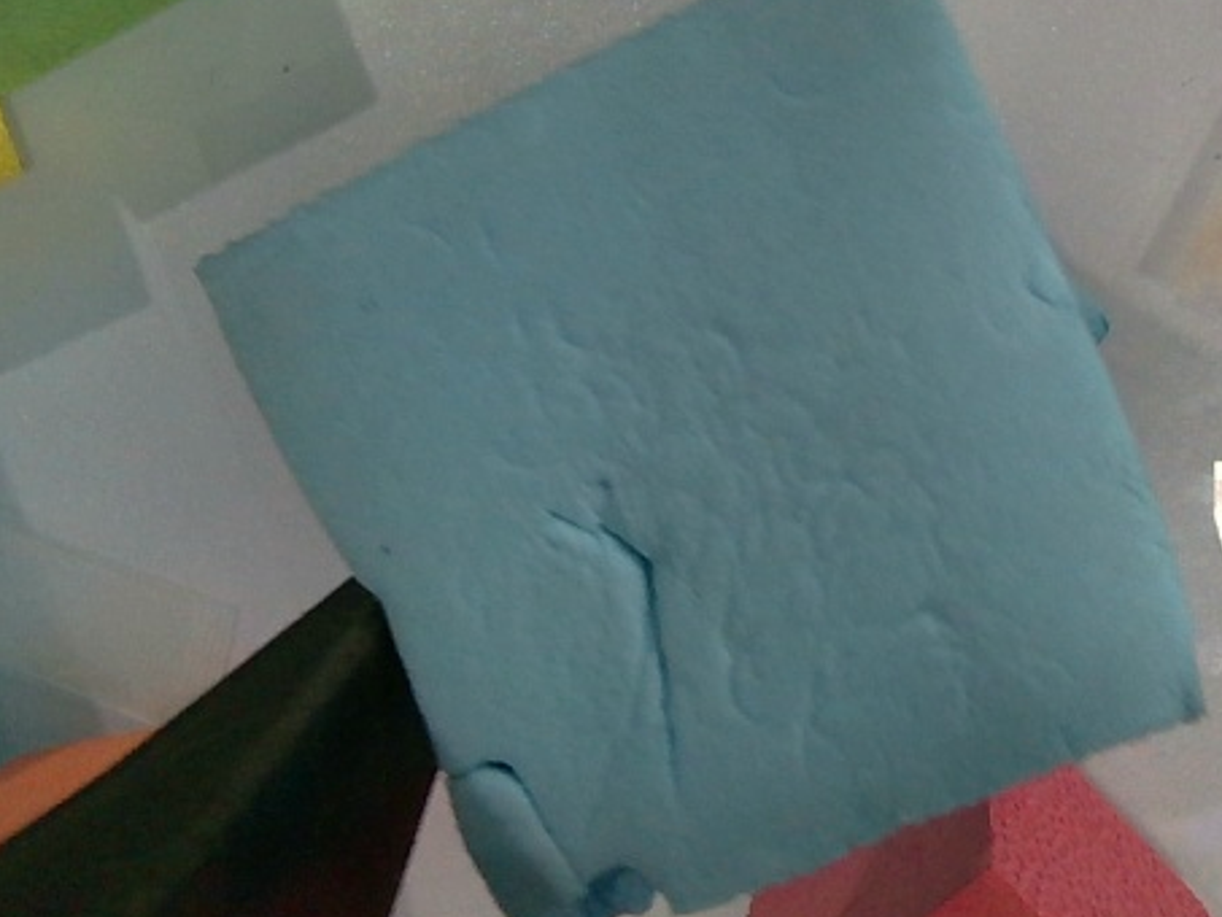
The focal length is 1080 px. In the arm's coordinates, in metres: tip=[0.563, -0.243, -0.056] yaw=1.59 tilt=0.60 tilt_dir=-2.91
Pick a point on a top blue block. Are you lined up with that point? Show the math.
Top blue block: at (683, 387)
Going straight down, the gripper lands at: (864, 548)
Gap right in the image ≈ -0.013 m
Gap up in the image ≈ 0.014 m
Image right, in the arm's axes = (cos(yaw), sin(yaw)) = (cos(1.59), sin(1.59)) = (-0.019, 1.000)
Image up, in the arm's axes = (-sin(yaw), cos(yaw)) = (-1.000, -0.019)
Move = gap right × image right + gap up × image up = -0.013 × (-0.019, 1.000) + 0.014 × (-1.000, -0.019) = (-0.014, -0.013) m
New position = tip + move = (0.563, -0.243) + (-0.014, -0.013) = (0.549, -0.256) m
Distance to move = √((-0.014)² + (-0.013)²) = 0.019 m
Lined up (within 0.02 m)? 0.019 < 0.02, so yes
